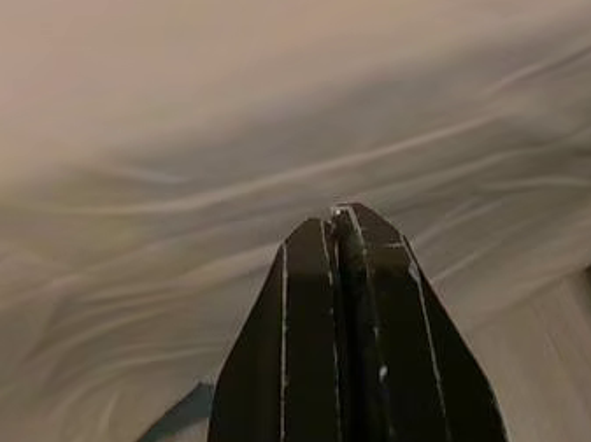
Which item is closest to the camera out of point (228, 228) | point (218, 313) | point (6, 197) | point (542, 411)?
point (6, 197)

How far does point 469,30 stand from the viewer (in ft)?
0.768

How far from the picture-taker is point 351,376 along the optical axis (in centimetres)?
7.8

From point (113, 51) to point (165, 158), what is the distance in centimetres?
3.9

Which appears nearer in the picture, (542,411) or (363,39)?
(363,39)

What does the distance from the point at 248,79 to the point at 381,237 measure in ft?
0.482

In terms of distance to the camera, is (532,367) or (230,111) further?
(532,367)

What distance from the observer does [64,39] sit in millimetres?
227

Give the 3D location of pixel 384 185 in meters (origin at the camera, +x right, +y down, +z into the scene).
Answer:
(0.032, -0.013, 0.258)

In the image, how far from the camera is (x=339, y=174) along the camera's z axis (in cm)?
24.7

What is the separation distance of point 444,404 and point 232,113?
16.4cm

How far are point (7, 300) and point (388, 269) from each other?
19.2cm

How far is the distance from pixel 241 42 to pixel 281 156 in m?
0.039

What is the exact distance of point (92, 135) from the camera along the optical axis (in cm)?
21.7

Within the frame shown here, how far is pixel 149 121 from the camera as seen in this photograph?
220mm

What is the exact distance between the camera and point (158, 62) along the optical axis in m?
0.225

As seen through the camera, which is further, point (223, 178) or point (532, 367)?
point (532, 367)

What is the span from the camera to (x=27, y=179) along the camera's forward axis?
21.4 centimetres

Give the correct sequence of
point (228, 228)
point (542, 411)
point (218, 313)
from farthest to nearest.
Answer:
point (542, 411) > point (218, 313) > point (228, 228)

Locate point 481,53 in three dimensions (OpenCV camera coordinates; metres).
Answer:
(0.062, -0.056, 0.236)

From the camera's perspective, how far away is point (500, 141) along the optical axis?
26.1 centimetres

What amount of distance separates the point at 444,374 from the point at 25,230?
17.8 centimetres

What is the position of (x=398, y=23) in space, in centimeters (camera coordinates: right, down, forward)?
(3.4, -6.5, 23.2)
